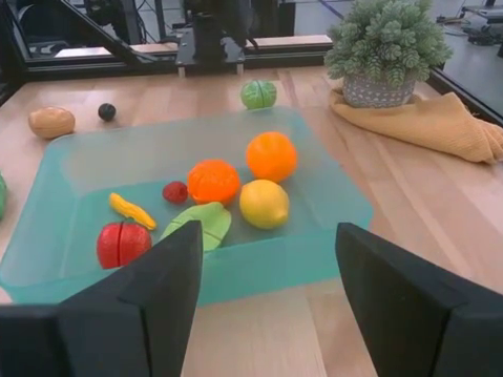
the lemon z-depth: 11.7 inches
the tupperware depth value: 10.3 inches
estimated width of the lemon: 1.7 inches
